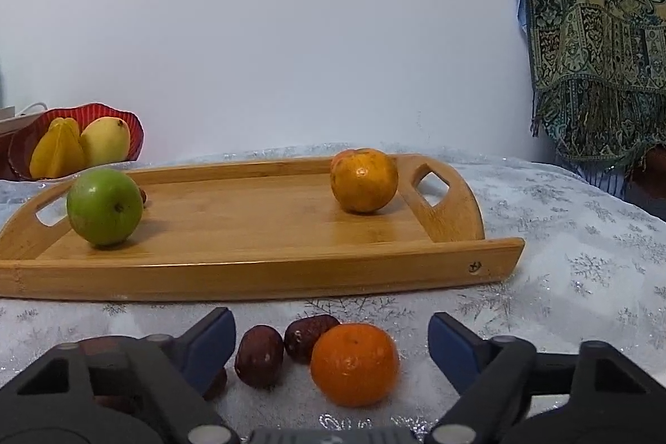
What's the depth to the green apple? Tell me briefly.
Somewhere near 0.260 metres.
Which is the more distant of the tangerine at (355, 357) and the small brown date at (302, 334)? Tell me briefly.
the small brown date
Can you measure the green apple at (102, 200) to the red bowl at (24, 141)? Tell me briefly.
About 0.409 metres, straight-line.
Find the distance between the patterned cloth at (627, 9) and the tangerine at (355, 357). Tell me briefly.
About 0.832 metres apart.
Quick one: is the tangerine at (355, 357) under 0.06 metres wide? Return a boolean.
True
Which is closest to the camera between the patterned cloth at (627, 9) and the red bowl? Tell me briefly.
Should be the red bowl.
